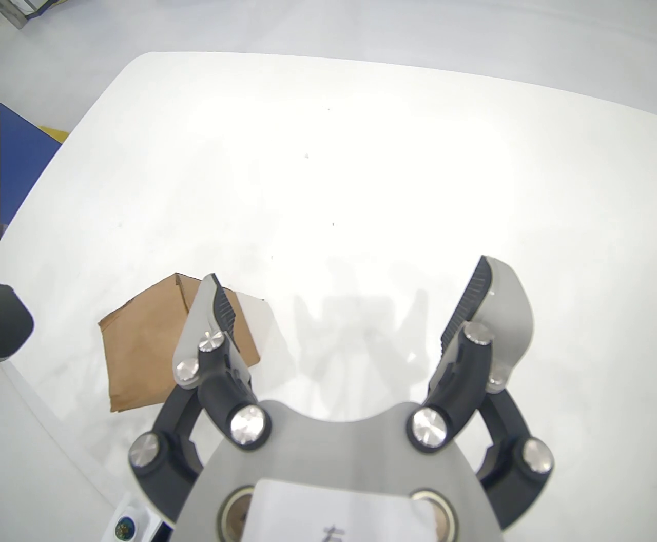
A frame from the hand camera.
Depth to the surface at [388, 170], please. Roughly is fine. Say it as you would aloud.
two hundred eighty millimetres
Which object lies further away from the lens, the surface at [322, 403] or the surface at [107, 176]?
the surface at [107, 176]
In this picture, how far from the camera is the surface at [205, 364]? Roughly is fine. Say it as you would aloud.
seventy-five millimetres
